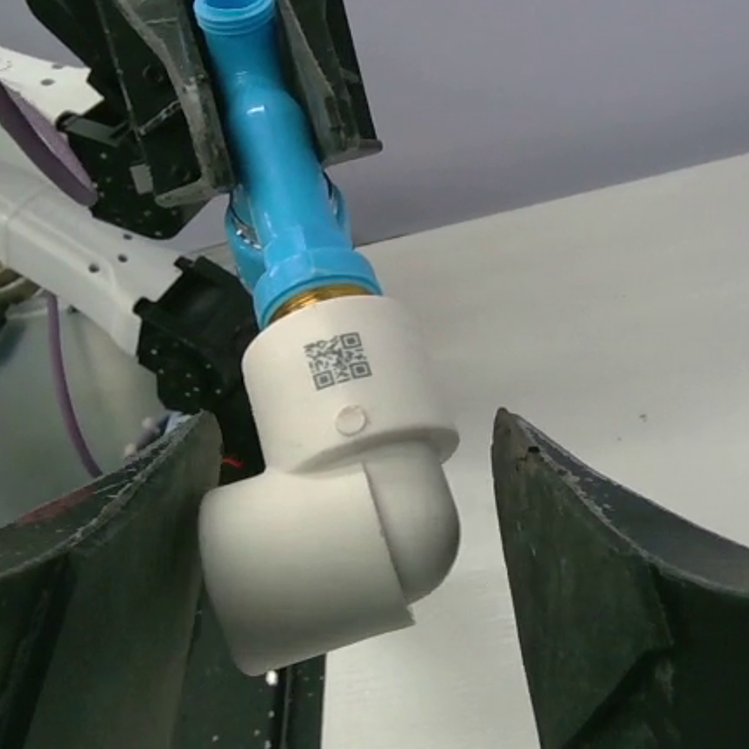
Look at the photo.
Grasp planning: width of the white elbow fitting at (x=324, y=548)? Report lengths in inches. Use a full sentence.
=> The white elbow fitting at (x=324, y=548) measures 1.9 inches across.
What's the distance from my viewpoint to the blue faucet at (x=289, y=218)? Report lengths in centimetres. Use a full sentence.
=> The camera sees the blue faucet at (x=289, y=218) at a depth of 15.0 centimetres.
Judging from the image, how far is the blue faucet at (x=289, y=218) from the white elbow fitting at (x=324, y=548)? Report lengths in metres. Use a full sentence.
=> The distance from the blue faucet at (x=289, y=218) to the white elbow fitting at (x=324, y=548) is 0.073 metres.
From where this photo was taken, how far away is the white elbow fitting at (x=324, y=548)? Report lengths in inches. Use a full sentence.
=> Seen from the camera, the white elbow fitting at (x=324, y=548) lies at a depth of 4.4 inches.
